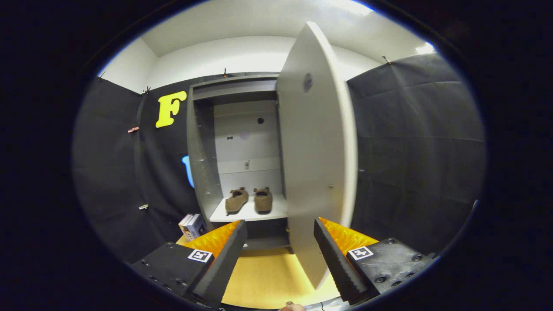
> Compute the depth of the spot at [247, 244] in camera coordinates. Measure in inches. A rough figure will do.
The spot at [247, 244] sits about 21 inches away.
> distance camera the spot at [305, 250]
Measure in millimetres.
Maybe 337 millimetres.
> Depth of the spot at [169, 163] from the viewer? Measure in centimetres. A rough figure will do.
About 88 centimetres.
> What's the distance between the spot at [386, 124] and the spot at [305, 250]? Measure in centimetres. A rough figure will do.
My estimate is 99 centimetres.
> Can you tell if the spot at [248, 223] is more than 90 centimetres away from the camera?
nope
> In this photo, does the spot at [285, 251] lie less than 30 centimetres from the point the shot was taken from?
nope
